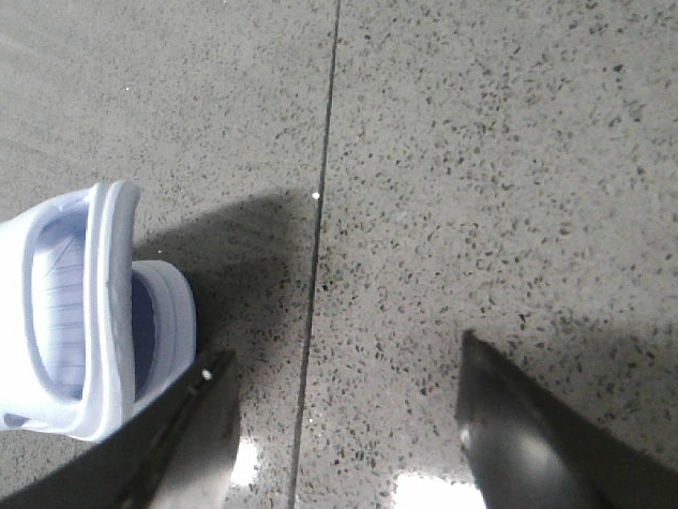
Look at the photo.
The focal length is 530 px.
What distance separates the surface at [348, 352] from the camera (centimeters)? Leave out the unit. 21
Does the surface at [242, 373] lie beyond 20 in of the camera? Nope
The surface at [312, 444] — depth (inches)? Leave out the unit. 8
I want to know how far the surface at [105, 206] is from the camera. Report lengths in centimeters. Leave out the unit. 18
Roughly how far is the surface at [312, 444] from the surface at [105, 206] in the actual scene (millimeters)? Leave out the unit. 116
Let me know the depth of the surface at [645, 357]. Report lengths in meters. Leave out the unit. 0.15
